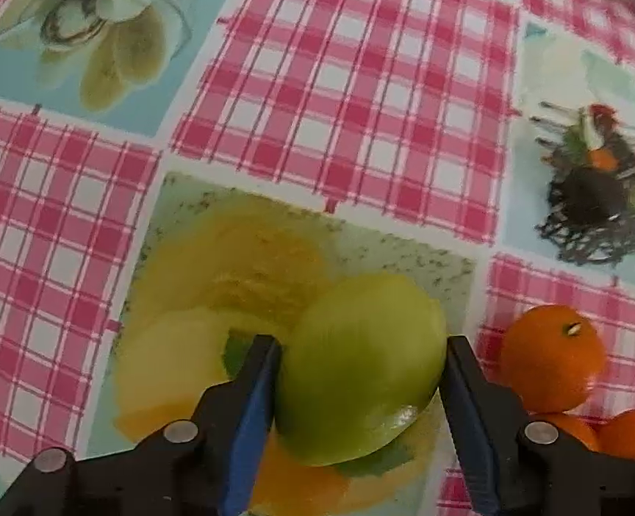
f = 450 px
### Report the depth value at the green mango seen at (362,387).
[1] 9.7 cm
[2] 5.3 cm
[1] 9.7 cm

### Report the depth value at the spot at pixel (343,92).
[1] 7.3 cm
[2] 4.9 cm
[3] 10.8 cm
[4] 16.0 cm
[4] 16.0 cm

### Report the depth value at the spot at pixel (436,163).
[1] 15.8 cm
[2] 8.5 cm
[1] 15.8 cm

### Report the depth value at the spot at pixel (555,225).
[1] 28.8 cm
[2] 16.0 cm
[2] 16.0 cm

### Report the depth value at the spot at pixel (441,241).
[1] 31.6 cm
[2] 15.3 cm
[2] 15.3 cm

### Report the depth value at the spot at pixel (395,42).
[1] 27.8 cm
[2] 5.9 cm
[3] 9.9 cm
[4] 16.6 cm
[4] 16.6 cm

